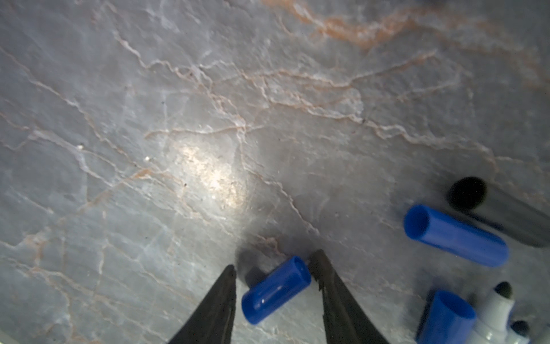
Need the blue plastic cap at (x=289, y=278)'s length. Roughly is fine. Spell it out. three centimetres
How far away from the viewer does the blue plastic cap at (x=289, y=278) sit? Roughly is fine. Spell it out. eight centimetres
